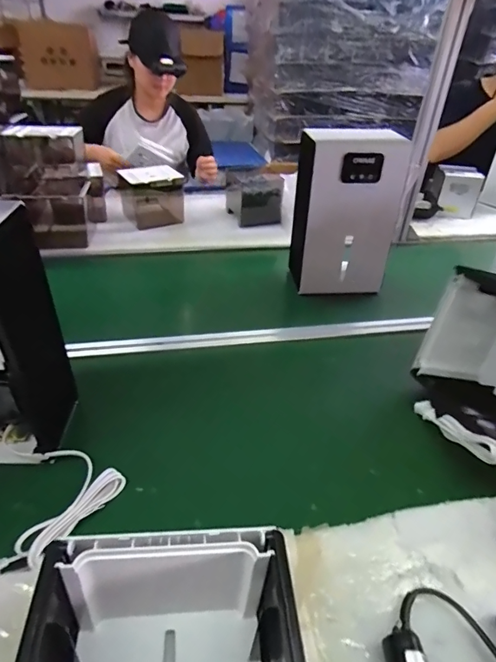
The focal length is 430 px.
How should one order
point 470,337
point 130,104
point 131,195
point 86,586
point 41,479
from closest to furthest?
point 86,586 → point 41,479 → point 470,337 → point 131,195 → point 130,104

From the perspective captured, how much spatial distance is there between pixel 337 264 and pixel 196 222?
501 mm

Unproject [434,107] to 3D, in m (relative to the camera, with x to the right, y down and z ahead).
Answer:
(0.491, -0.588, 1.140)

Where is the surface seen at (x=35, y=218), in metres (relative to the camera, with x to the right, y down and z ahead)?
(-0.568, -0.302, 1.157)

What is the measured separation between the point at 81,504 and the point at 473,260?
5.478 feet

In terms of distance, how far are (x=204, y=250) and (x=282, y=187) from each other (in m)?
0.339

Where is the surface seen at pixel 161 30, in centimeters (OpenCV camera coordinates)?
(-28.9, -99.9, 144.2)

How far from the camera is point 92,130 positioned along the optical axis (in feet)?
4.729

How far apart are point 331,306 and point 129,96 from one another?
105.6 centimetres

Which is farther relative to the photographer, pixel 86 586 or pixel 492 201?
pixel 492 201

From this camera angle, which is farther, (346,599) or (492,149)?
(492,149)

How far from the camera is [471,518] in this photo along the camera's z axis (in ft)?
1.733

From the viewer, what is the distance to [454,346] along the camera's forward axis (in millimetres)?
776

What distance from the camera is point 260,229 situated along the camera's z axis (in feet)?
4.466

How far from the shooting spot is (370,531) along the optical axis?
0.538 m

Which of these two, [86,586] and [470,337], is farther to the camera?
[470,337]

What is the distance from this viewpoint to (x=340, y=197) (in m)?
0.931

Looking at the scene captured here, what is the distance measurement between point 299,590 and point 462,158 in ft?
5.600

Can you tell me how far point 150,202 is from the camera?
136.2 centimetres

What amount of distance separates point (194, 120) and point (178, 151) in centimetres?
13.1

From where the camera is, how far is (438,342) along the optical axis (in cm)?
76.6

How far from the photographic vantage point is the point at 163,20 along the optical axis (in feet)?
4.623

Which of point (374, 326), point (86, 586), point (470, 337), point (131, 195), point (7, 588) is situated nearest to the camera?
point (86, 586)
